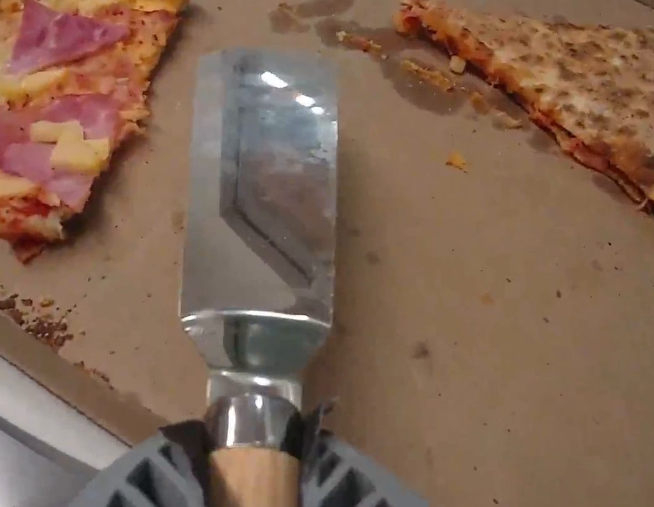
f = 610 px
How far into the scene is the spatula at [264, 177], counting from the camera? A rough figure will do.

146 mm

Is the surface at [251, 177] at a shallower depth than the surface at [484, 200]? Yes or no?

Yes

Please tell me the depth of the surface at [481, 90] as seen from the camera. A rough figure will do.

315 mm

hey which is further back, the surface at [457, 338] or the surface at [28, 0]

The surface at [28, 0]

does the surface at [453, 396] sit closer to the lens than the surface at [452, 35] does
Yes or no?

Yes

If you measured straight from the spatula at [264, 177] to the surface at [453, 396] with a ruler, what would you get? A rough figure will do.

106 mm

